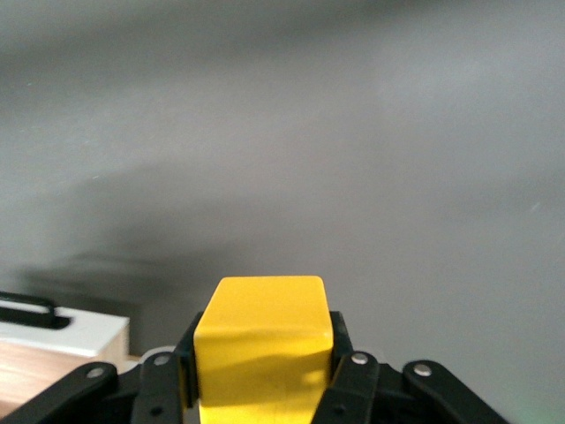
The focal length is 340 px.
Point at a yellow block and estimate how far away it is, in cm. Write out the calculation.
Position in the image: (263, 336)
Opposite edges: (195, 350), (330, 350)
Span in pixels = 330 - 195 = 135 px
True span: about 4.8 cm
Distance = focal length * true span / span in pixels = 340 * 4.8 / 135 = 12.1 cm
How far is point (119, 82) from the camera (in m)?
0.499
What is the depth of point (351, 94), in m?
0.481
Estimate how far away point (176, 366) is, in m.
0.114
